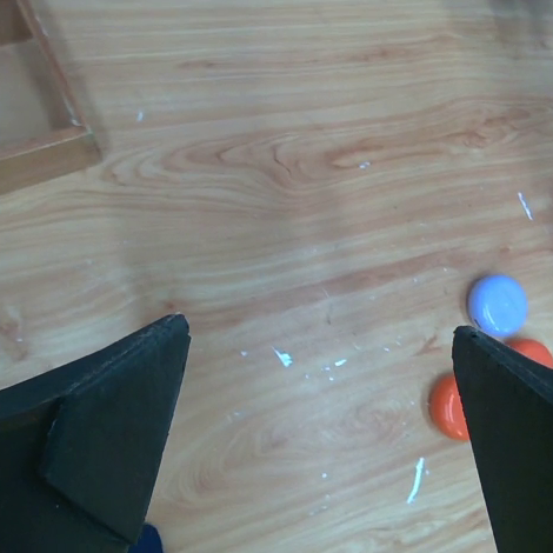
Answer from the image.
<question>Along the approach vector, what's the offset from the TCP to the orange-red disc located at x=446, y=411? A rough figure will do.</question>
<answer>59mm.</answer>
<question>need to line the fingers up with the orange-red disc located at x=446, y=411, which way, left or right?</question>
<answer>Right.</answer>
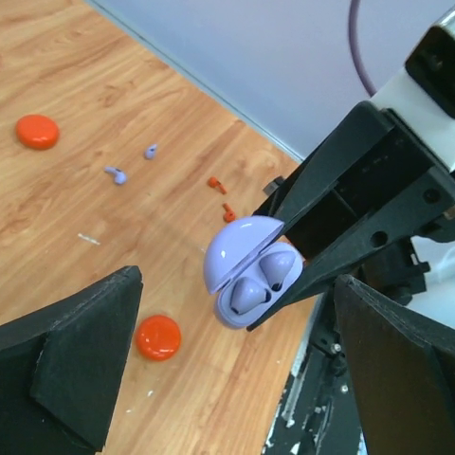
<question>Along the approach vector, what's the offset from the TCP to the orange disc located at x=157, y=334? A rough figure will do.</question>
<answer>85mm.</answer>
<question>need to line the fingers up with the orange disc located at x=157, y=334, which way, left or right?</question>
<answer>Left.</answer>
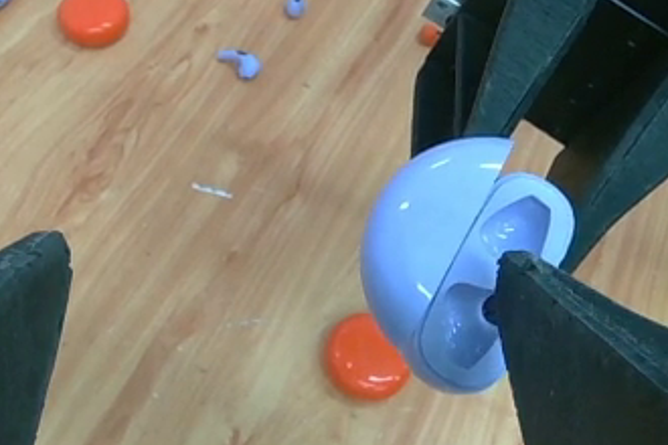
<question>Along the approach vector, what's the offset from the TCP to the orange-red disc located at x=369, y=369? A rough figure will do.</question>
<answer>108mm.</answer>
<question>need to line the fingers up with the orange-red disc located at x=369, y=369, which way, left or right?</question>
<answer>Right.</answer>
